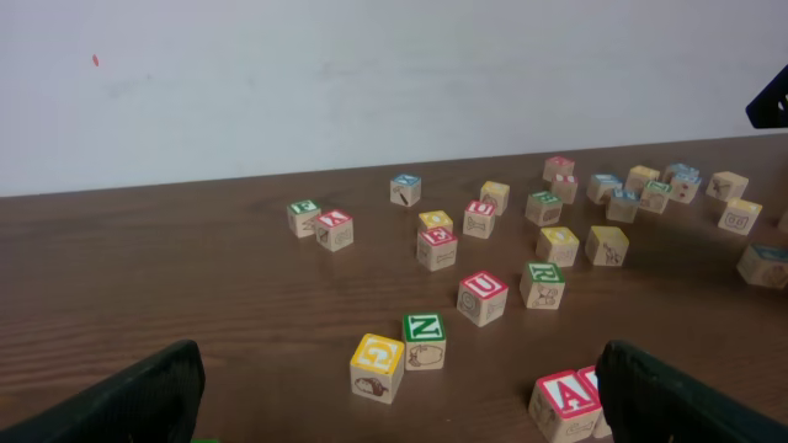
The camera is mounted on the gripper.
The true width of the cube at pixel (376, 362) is 3.5 centimeters.
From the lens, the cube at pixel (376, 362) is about 26.6 centimeters away.
